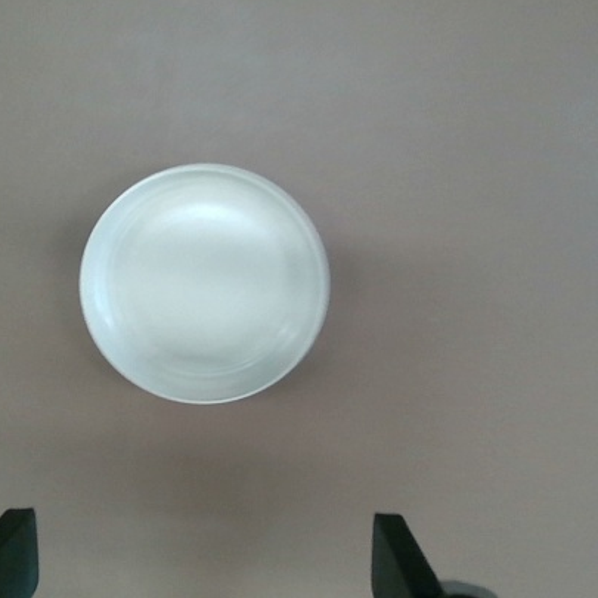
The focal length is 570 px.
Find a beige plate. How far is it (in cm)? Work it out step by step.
Pixel: (205, 282)
Edges: (78, 284), (330, 284)
Size in pixels = 330 − 78 = 252 px
True size ≈ 20.1 cm
Distance = focal length × true size / size in pixels = 570 × 20.1 / 252 = 45.5 cm
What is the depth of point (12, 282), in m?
0.48
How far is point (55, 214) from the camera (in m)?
0.47
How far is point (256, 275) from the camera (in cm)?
48.0
